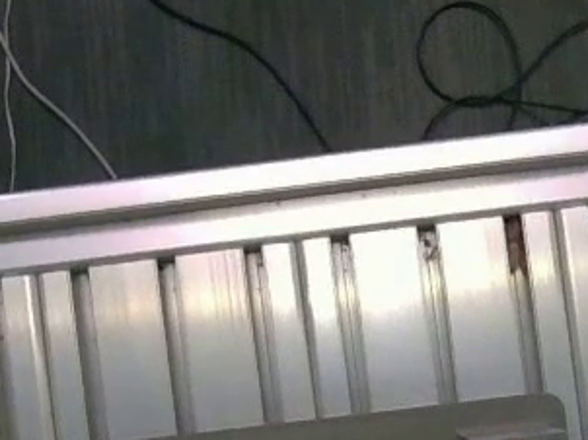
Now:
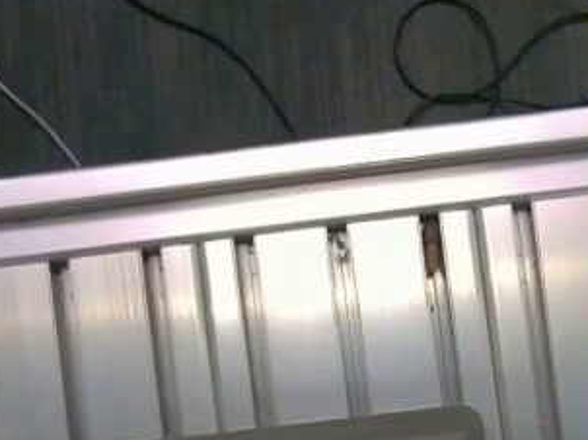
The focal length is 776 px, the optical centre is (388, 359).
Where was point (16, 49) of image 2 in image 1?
[46, 52]
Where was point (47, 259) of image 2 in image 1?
[155, 256]
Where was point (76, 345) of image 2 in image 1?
[181, 337]
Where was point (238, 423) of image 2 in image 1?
[335, 410]
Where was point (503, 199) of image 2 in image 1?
[580, 201]
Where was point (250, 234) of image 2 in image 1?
[345, 233]
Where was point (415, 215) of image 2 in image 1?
[499, 215]
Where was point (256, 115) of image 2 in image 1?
[281, 116]
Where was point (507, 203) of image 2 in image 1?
[584, 205]
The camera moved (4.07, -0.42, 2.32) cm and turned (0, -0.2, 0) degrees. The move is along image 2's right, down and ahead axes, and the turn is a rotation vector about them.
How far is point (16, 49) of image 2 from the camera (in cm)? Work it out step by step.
In image 1: (46, 52)
Lens distortion: small
With the camera's turn undone = (46, 52) rotated by (0, 0.2, 0) degrees = (49, 52)
Shift in x = 49 - 16 = 33 px
Pixels from centre = 49 - 388 = -339 px
Depth = (focal length × move right - pixels from centre × move ahead) / shift = (776 × 4.07 - (-339) × 2.32) / 33 = (3158.32 - (-786.48)) / 33 = 3944.8 / 33 = 119.5 cm
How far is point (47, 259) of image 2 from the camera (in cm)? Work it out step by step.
In image 1: (155, 256)
Lens distortion: small
With the camera's turn undone = (155, 256) rotated by (0, 0.2, 0) degrees = (158, 256)
Shift in x = 158 - 47 = 111 px
Pixels from centre = 158 - 388 = -230 px
Depth = (focal length × move right - pixels from centre × move ahead) / shift = (776 × 4.07 - (-230) × 2.32) / 111 = (3158.32 - (-533.6)) / 111 = 3691.92 / 111 = 33.3 cm
